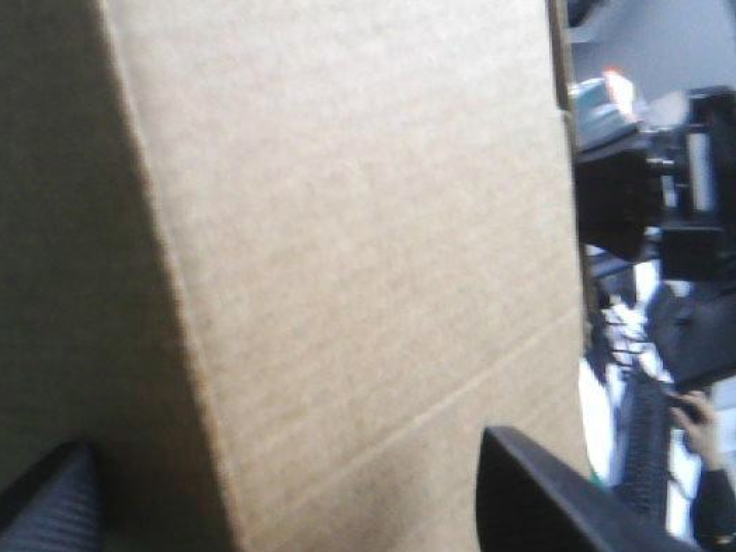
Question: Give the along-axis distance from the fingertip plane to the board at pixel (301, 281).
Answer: Approx. 0.3 inches.

